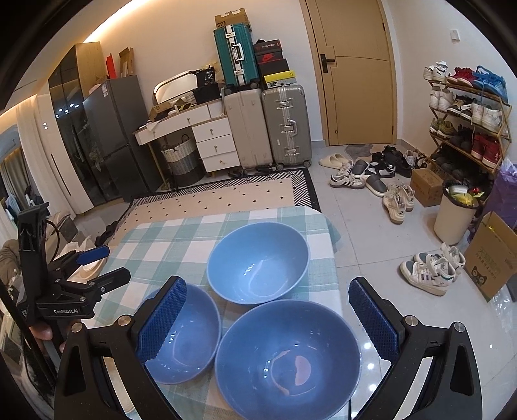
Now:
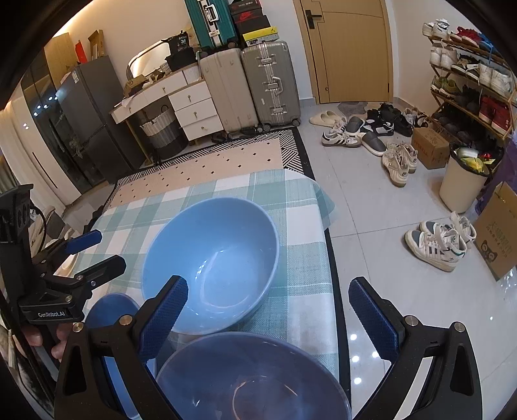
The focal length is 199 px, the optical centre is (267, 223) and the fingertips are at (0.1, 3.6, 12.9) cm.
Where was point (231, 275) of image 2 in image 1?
[258, 283]
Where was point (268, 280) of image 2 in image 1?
[297, 280]
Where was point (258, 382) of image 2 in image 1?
[287, 354]
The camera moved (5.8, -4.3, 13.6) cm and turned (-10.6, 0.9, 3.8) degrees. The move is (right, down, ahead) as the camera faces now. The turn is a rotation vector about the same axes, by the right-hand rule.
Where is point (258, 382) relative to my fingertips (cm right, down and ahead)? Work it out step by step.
Match in image 1: (287, 354)
Lens distortion: too large to triangulate
Depth by eye: about 18.2 cm
Right of the camera: about -1.0 cm
Down from the camera: about 19.2 cm
Offset = (right, down, depth) - fingertips = (-1.0, 19.2, 18.2) - (0.1, 3.6, 12.9) = (-1.1, 15.6, 5.3) cm
Would the fingertips close on that exact spot? no
